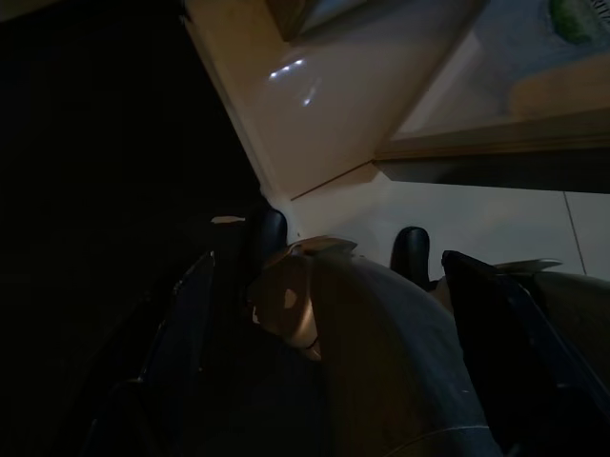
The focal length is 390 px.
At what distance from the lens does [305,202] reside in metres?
0.666

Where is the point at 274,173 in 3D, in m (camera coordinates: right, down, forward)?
(-0.055, -0.089, 0.646)

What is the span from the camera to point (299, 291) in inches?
12.89

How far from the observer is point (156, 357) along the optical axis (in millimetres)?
71

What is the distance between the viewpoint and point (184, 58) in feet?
1.959

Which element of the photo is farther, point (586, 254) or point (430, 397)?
point (586, 254)

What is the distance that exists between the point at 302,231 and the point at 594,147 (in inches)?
18.69

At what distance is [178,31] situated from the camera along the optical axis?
0.591 m

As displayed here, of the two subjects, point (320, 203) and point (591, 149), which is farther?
point (320, 203)

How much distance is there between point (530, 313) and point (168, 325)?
0.073 meters

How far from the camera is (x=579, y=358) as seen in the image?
7.0 centimetres

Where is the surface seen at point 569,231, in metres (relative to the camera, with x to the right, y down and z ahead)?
(0.552, 0.010, 0.811)

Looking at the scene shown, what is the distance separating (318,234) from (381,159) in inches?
6.55

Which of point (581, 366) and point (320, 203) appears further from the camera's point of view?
point (320, 203)

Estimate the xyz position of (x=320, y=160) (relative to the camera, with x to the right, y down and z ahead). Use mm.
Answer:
(22, -114, 662)

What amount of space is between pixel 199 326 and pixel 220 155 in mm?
554

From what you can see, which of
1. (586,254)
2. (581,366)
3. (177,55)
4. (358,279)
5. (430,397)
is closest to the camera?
(581,366)

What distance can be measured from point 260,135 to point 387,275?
0.466 m

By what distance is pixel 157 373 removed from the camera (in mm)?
71

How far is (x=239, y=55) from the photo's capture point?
61.2cm

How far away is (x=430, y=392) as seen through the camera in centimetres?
13.5

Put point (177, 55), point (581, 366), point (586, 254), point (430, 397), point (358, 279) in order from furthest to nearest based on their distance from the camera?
point (586, 254) > point (177, 55) > point (358, 279) > point (430, 397) > point (581, 366)

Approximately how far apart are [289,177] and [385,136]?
186 mm
